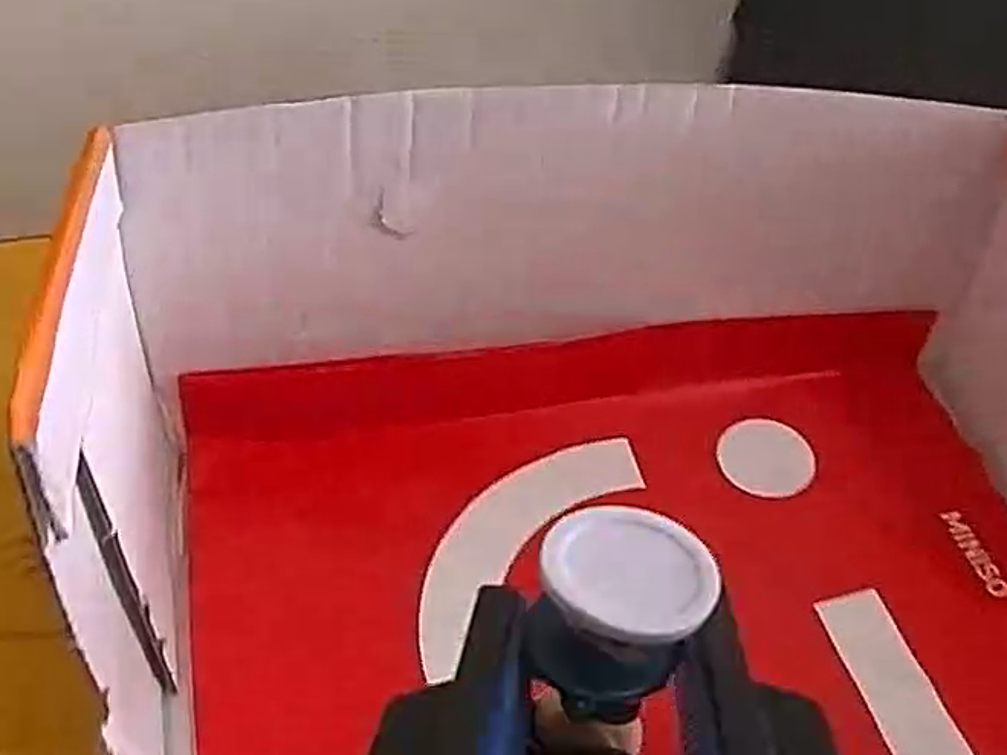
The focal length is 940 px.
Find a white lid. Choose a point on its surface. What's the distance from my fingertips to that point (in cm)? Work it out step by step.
Where the fingertips would meet: pixel (601, 621), depth ~ 13.1 cm
White lid: pixel (628, 575), depth ~ 10.6 cm
Forward = object depth - fingertip depth = 10.6 - 13.1 = -2.5 cm
Right of the fingertips ~ 0.3 cm
Down from the fingertips ~ -1.2 cm
Straight-line distance = sqrt(forward**2 + right**2 + down**2) = sqrt((-2.5)**2 + 0.3**2 + (-1.2)**2) = 2.8 cm
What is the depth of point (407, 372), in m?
0.275
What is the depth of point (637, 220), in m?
0.273
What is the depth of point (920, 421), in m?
0.321
